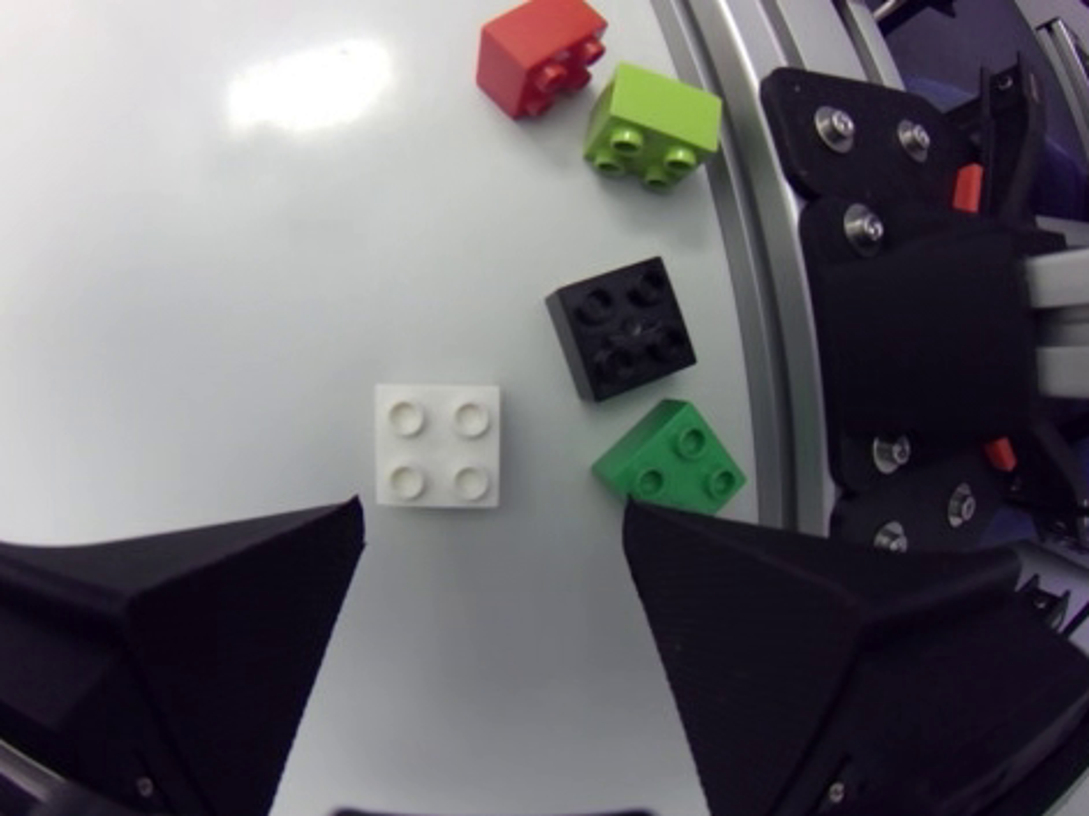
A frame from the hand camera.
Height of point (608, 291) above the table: 0.8 inches
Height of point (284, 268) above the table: 0.0 inches
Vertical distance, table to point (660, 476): 0.8 inches
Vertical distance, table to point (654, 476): 0.8 inches
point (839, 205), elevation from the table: 1.8 inches
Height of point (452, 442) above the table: 0.8 inches
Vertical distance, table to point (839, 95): 1.8 inches
